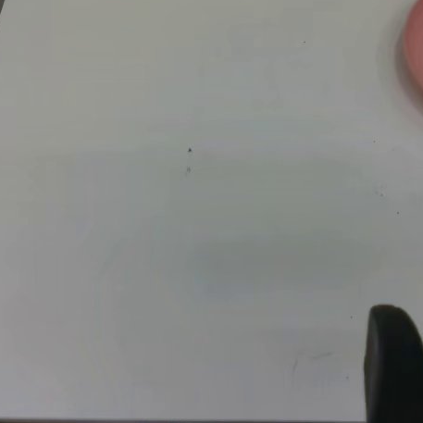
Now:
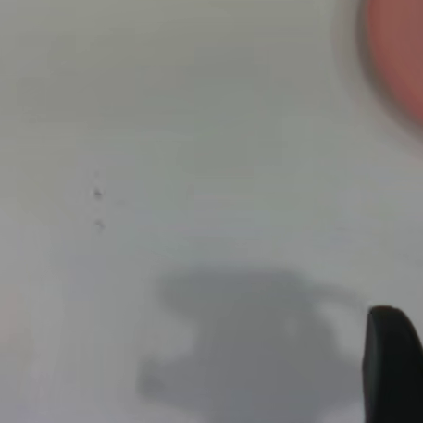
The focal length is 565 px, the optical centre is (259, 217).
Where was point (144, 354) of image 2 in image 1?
[219, 260]
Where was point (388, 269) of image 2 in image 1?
[406, 207]
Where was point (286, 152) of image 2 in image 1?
[330, 130]
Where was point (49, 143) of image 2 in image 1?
[163, 122]
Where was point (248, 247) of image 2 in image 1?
[300, 190]
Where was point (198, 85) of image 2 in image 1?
[268, 91]
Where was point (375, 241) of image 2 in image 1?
[396, 188]
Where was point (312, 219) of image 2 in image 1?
[348, 173]
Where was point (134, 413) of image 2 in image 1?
[208, 302]
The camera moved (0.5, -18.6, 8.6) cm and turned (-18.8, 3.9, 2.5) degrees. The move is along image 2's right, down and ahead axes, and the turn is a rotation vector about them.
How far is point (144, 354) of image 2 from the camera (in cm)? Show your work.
In image 1: (219, 260)
Lens distortion: small
Corrected for the turn = (219, 260) rotated by (18.8, -3.9, -2.5) degrees = (176, 74)
Disparity in y = 74 - 354 = -280 px
Pixels from centre = 74 - 217 = -143 px
Depth = (focal length × move down - pixels from centre × move ahead) / disparity = (565 × (-18.6) - (-143) × 8.6) / (-280) = (-10509 - (-1229.8)) / (-280) = -9279.2 / (-280) = 33.1 cm
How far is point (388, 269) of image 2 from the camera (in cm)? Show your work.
In image 1: (406, 207)
Lens distortion: small
Corrected for the turn = (406, 207) rotated by (18.8, -3.9, -2.5) degrees = (368, 9)
Disparity in y = 9 - 269 = -260 px
Pixels from centre = 9 - 217 = -208 px
Depth = (focal length × move down - pixels from centre × move ahead) / disparity = (565 × (-18.6) - (-208) × 8.6) / (-260) = (-10509 - (-1788.8)) / (-260) = -8720.2 / (-260) = 33.5 cm
